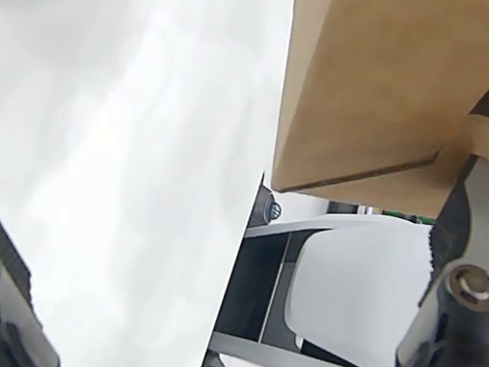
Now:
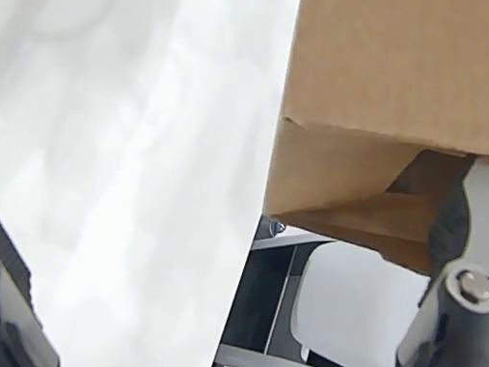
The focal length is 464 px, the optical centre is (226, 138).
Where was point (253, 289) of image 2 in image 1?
[246, 277]
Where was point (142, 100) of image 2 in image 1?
[123, 81]
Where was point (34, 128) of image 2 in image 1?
out of view
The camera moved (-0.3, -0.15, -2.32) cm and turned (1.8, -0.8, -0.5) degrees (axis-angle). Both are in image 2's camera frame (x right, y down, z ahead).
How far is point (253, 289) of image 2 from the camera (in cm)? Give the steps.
In image 1: (246, 277)
Lens distortion: small
Corrected for the turn = (246, 277) rotated by (-1.8, 0.8, 0.5) degrees = (251, 293)
Parallax in y = 293 − 289 = 4 px, too small to triangulate
Depth ≈ 81.1 cm
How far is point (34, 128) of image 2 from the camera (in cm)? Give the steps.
In image 1: out of view, so can't triangulate
Depth ≈ 23.1 cm
